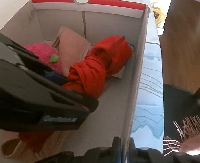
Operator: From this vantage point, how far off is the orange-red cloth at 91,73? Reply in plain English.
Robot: The z-distance from the camera to the orange-red cloth at 91,73 is 18.2cm.
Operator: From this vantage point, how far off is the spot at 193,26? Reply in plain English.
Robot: The z-distance from the camera to the spot at 193,26 is 159.9cm.
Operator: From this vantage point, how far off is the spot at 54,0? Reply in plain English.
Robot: The z-distance from the camera to the spot at 54,0 is 25.9cm.
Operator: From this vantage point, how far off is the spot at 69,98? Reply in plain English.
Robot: The z-distance from the camera to the spot at 69,98 is 12.5cm.
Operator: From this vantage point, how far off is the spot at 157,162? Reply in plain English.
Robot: The z-distance from the camera to the spot at 157,162 is 7.3cm.
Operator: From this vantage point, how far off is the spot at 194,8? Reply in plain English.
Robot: The z-distance from the camera to the spot at 194,8 is 184.6cm.
